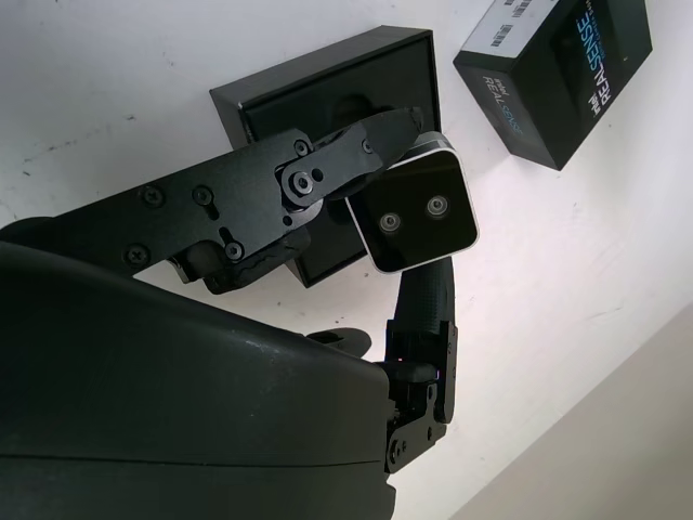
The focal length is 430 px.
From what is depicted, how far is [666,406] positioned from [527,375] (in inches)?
18.05

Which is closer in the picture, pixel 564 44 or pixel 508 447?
pixel 564 44

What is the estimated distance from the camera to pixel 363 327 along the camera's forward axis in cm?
29.1

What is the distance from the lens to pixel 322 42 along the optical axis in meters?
0.187

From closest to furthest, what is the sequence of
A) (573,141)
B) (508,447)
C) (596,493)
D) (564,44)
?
(564,44) → (573,141) → (508,447) → (596,493)

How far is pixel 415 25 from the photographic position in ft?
0.676

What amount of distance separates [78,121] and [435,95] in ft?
0.466

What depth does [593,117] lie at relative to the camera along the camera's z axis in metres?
0.251

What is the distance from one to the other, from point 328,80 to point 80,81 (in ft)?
0.290

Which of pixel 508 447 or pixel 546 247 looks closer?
pixel 546 247

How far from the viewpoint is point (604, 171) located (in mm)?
367

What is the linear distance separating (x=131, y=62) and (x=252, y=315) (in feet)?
0.440

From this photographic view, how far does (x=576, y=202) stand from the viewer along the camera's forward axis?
14.40 inches

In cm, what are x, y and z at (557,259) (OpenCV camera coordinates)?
(18.8, -0.2, 39.5)

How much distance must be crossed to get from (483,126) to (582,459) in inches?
24.79

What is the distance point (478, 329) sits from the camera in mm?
376

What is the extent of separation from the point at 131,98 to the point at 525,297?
1.161 ft

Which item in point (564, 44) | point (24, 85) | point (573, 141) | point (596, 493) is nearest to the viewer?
point (24, 85)

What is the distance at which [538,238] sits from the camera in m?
0.361

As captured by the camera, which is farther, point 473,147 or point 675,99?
point 675,99

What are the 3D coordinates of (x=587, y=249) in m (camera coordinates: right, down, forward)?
(0.230, -0.012, 0.420)

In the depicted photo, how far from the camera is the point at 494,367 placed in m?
0.428

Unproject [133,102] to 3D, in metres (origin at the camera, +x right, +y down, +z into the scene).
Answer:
(-0.085, -0.061, 0.161)
